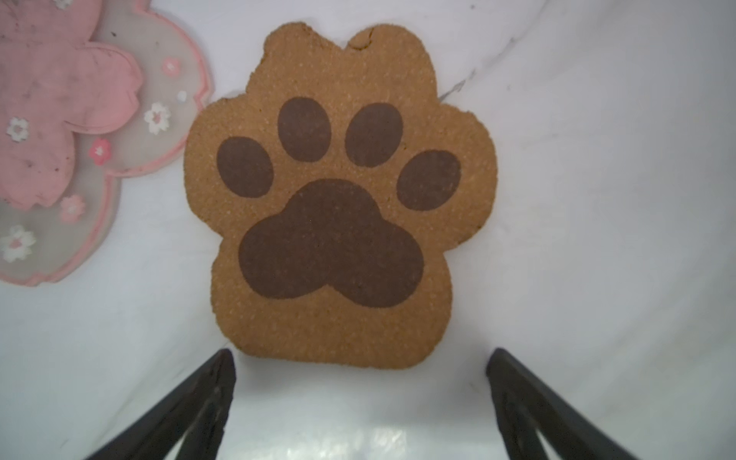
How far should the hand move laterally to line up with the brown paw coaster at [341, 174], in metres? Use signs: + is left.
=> 0.005
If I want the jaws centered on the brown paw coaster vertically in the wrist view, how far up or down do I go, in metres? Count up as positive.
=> 0.057
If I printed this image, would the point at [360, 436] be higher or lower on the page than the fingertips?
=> lower
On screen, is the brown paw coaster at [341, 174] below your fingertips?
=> no
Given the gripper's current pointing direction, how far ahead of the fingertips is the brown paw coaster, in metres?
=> 0.032
